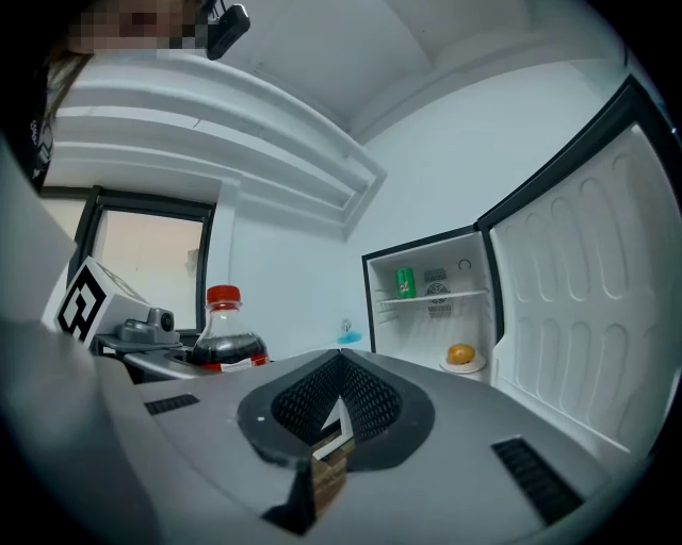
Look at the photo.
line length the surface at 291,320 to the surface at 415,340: 707 millimetres
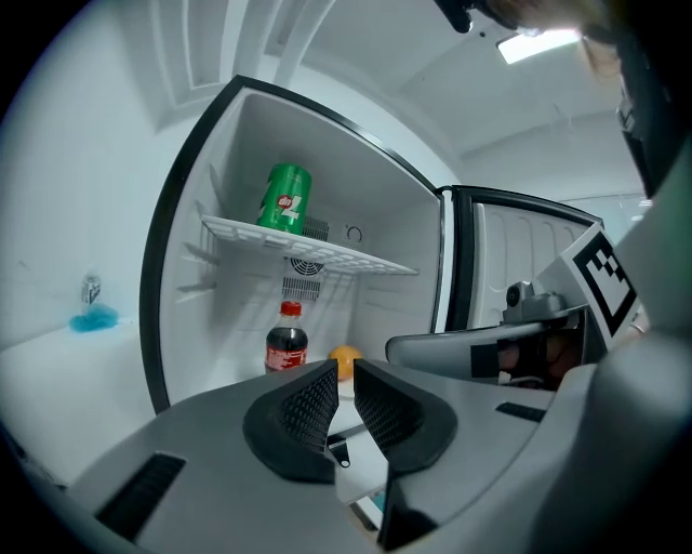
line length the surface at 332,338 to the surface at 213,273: 308 millimetres
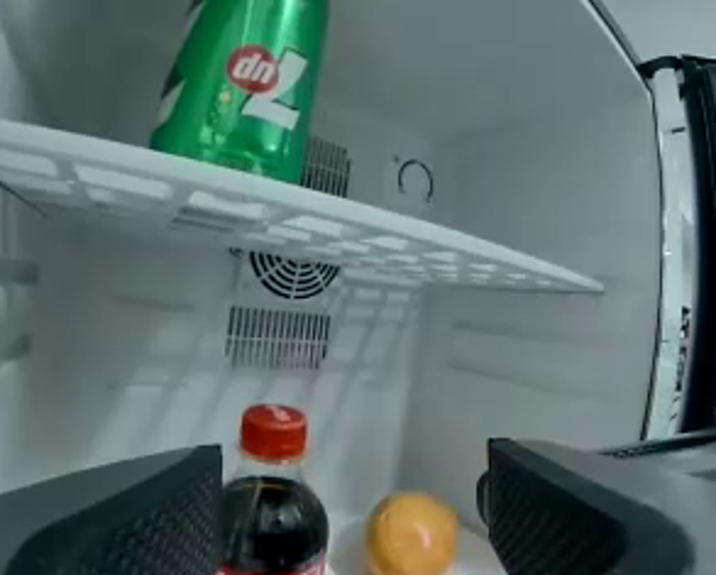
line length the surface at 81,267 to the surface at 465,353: 326 millimetres
